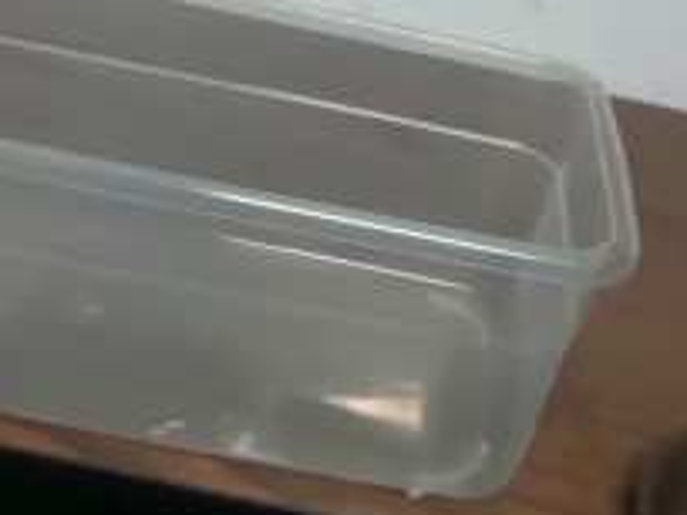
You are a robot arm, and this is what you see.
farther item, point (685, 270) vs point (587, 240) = point (685, 270)
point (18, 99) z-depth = 41 centimeters
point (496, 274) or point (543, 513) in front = point (496, 274)
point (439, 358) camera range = 30 centimeters
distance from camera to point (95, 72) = 40 centimeters
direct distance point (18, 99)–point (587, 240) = 22 centimeters
